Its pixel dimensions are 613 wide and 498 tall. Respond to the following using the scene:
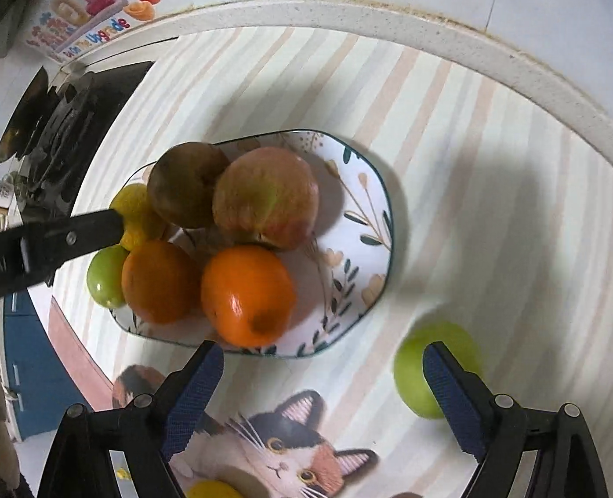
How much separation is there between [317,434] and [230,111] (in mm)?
303

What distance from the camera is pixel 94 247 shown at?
100mm

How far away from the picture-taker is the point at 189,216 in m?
0.170

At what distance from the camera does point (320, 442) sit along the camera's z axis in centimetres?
17.3

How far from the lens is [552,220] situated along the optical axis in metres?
0.154

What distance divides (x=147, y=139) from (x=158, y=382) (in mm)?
273

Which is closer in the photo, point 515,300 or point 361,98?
point 515,300

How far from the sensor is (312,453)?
17.3 centimetres

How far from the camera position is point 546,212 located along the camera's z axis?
15.6cm

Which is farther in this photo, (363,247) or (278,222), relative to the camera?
(363,247)

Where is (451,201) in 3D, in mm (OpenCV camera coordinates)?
(107, -37, 179)

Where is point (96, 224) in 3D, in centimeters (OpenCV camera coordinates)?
(-9.7, -1.3, 9.8)

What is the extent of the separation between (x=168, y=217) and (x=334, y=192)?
11.9 centimetres

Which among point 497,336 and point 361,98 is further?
point 361,98

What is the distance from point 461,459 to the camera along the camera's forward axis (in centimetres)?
14.1

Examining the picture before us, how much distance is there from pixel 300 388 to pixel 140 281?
141 mm

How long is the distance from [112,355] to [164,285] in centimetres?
17.5

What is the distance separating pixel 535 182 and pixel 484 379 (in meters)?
0.167

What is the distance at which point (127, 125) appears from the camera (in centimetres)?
29.3

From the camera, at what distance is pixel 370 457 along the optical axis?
0.161 metres

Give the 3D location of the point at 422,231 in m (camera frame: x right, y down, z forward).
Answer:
(0.082, -0.013, 0.181)
